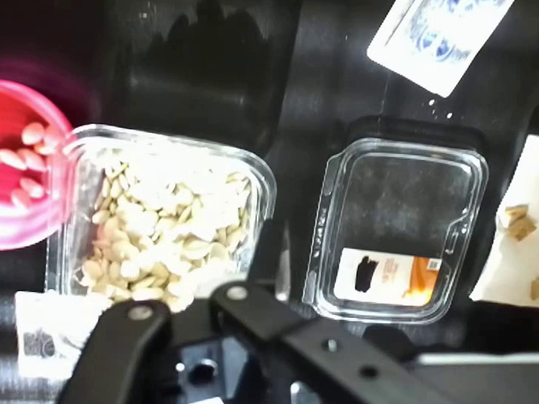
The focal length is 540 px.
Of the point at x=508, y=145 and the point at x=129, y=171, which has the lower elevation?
The point at x=508, y=145
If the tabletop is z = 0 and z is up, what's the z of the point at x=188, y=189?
38 millimeters
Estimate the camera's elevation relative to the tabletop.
403 millimeters
